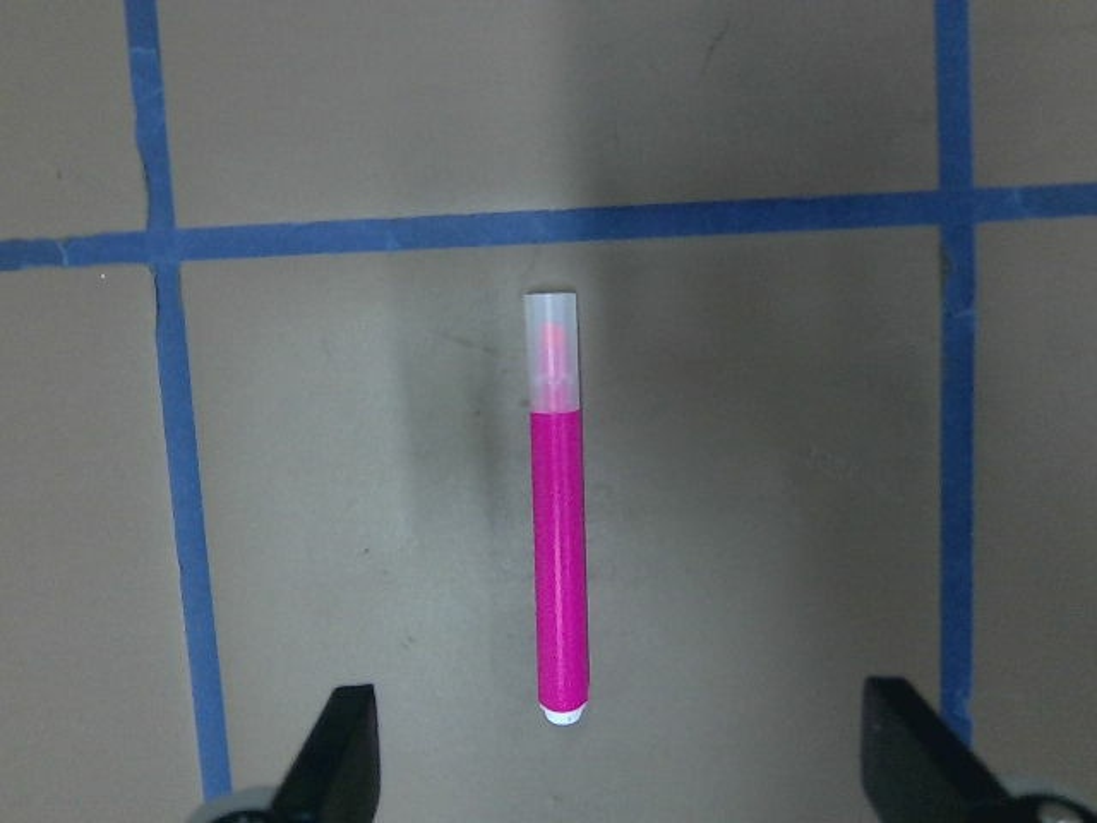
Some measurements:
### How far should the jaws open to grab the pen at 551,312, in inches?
0.6 in.

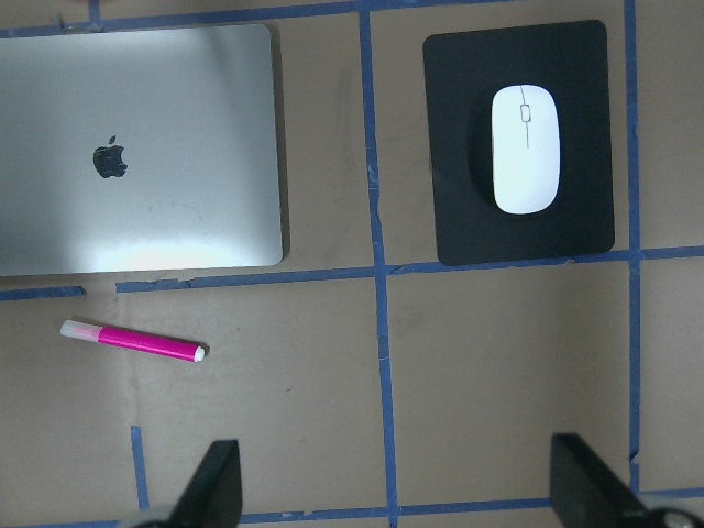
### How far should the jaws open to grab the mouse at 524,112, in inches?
2.3 in.

